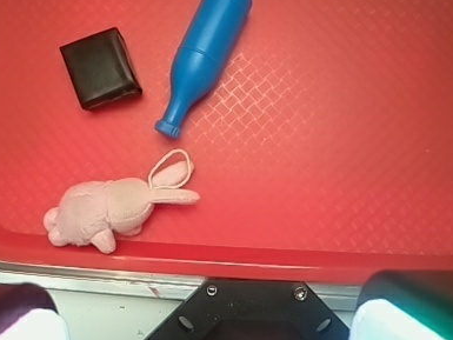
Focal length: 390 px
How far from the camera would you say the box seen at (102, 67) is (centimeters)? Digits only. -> 27.9
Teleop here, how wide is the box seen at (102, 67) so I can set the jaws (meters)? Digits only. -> 0.044
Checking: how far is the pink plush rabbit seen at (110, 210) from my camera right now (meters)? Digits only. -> 0.259
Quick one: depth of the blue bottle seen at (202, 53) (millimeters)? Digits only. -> 270
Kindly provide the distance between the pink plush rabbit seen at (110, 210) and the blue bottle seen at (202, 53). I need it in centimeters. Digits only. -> 12.5
